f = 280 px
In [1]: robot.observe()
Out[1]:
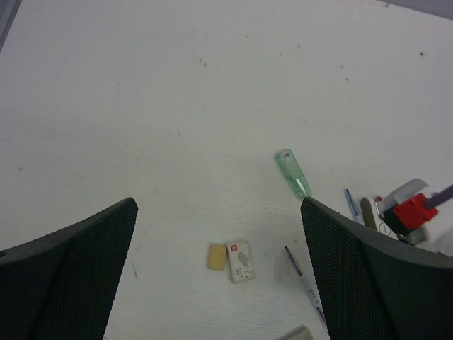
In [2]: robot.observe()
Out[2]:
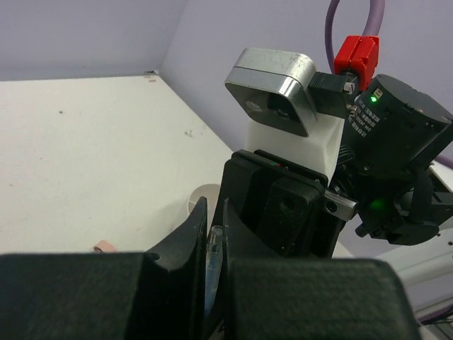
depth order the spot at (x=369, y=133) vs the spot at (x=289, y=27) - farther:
The spot at (x=289, y=27).
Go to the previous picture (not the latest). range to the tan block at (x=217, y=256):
37.9cm.
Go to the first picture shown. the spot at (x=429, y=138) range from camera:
50.4cm.
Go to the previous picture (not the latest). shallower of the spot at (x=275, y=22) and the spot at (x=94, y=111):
The spot at (x=94, y=111).
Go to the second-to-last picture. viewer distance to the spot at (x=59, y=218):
36.9cm.
